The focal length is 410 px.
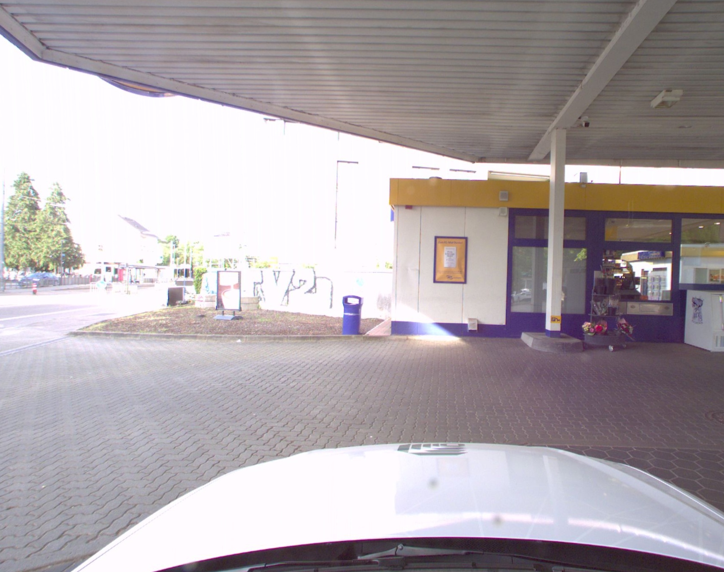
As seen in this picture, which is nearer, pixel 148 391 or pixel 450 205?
pixel 148 391

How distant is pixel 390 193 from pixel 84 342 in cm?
841

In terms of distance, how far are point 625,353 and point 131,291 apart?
123 feet

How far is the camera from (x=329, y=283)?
643 inches

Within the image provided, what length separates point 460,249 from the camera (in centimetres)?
912

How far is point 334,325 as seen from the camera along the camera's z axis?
39.7ft

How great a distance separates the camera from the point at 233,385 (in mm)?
6157

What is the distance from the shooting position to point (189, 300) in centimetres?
2379

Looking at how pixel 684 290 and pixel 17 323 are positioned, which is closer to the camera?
pixel 684 290

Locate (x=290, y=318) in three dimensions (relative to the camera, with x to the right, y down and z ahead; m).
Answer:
(-2.33, 1.09, 14.80)

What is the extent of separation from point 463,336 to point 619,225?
5.47 metres

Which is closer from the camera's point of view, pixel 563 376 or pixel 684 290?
pixel 563 376

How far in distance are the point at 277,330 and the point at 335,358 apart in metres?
3.75

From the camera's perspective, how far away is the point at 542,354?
7113 millimetres

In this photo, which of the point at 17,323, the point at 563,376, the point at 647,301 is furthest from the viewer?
the point at 17,323

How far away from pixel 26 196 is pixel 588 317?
8650 centimetres

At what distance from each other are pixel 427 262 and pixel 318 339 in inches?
120

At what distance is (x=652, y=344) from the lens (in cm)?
796

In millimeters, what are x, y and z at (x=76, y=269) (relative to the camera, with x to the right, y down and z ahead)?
(-45079, -2612, 75017)

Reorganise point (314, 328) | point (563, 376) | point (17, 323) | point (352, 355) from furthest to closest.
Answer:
point (17, 323)
point (314, 328)
point (352, 355)
point (563, 376)

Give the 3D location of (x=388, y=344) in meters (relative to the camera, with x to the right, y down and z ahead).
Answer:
(0.63, 1.22, 8.71)

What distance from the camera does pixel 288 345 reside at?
9248 mm

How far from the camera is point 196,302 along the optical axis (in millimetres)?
20831
